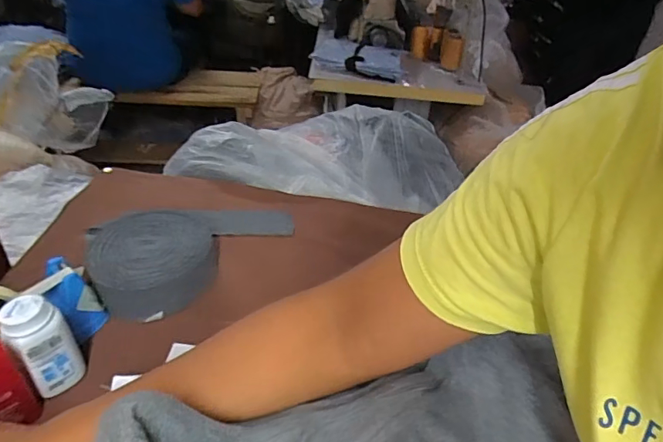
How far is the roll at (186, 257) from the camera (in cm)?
57.8
